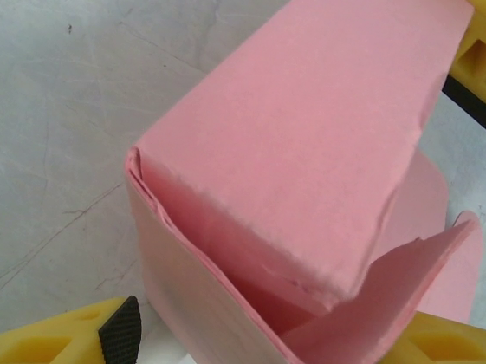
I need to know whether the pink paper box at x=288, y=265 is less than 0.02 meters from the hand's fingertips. no
